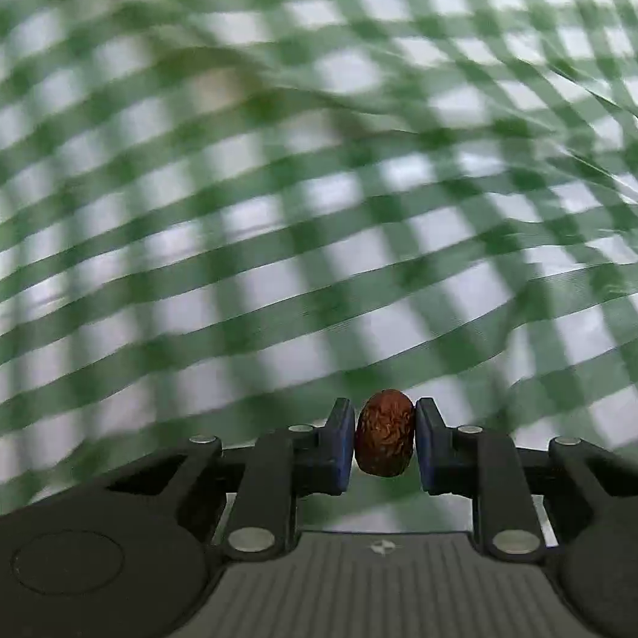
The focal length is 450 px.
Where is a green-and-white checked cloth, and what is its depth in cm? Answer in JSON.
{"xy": [247, 161], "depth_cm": 32.8}
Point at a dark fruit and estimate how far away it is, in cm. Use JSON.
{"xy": [385, 429], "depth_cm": 12.6}
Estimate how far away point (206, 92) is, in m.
0.30
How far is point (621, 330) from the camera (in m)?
0.26
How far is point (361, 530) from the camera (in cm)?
21.0
